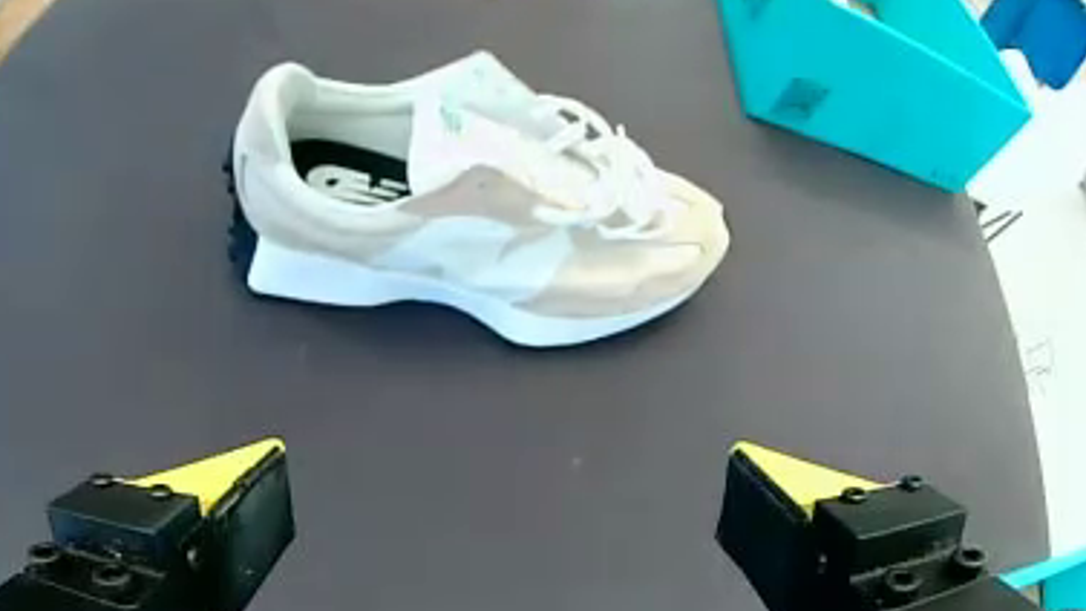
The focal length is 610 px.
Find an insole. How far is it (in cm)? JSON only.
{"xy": [349, 174], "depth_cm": 32.5}
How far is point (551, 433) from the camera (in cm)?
31.7
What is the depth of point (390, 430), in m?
0.30
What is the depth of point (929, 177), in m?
0.53
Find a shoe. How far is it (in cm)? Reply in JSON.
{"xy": [479, 194], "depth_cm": 26.2}
